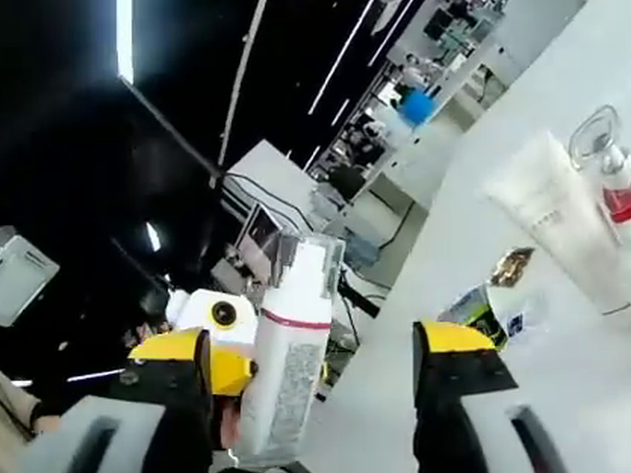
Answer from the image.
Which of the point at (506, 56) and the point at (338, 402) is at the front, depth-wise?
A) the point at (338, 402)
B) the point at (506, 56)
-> A
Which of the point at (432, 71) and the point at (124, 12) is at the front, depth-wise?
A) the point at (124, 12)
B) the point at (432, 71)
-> A
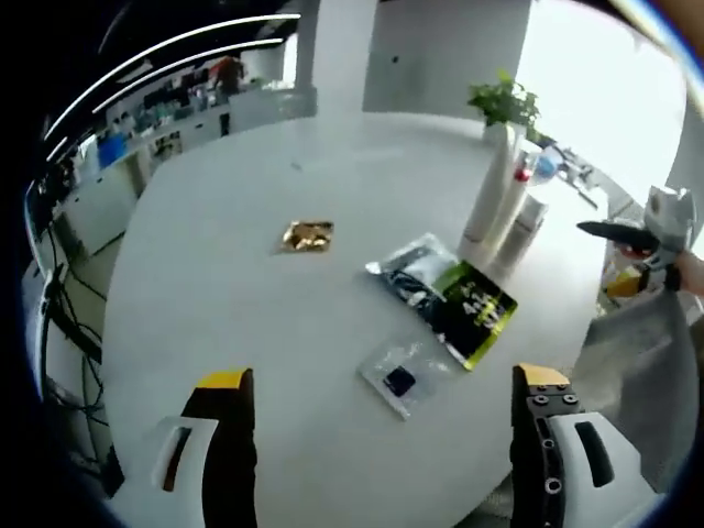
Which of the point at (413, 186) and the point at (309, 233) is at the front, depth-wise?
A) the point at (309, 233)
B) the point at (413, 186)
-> A
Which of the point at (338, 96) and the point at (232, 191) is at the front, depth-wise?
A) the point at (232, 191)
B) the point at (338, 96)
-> A
